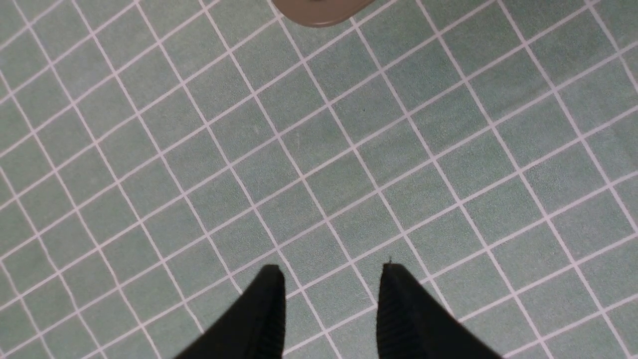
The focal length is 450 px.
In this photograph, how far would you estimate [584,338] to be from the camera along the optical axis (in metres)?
0.333

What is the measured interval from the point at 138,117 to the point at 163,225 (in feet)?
0.307

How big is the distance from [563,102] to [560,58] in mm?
31

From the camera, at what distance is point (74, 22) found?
1.271ft

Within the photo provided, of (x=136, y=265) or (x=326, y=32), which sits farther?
(x=136, y=265)

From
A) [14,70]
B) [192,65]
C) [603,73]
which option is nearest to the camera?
[603,73]

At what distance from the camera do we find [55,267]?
1.336 feet

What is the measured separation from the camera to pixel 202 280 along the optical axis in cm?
38.3

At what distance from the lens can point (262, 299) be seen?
94 mm

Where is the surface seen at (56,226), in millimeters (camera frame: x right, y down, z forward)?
(-236, 36, 404)

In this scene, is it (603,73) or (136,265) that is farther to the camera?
(136,265)

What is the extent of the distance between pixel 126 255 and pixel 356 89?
243 mm

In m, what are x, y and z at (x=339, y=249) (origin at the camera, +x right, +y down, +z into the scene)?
(0.014, 0.051, 0.360)

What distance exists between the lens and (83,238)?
40.0 cm

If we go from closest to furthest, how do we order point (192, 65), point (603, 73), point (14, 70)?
1. point (603, 73)
2. point (192, 65)
3. point (14, 70)

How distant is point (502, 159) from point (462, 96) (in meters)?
0.055

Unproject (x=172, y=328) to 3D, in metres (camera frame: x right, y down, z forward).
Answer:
(-0.129, 0.124, 0.391)

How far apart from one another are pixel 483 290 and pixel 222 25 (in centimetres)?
29.2

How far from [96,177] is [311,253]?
200 millimetres

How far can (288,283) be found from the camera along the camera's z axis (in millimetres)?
370

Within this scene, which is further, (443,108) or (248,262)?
(248,262)

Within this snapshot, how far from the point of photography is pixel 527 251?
0.335 metres

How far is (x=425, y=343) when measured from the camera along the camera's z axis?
7.9cm
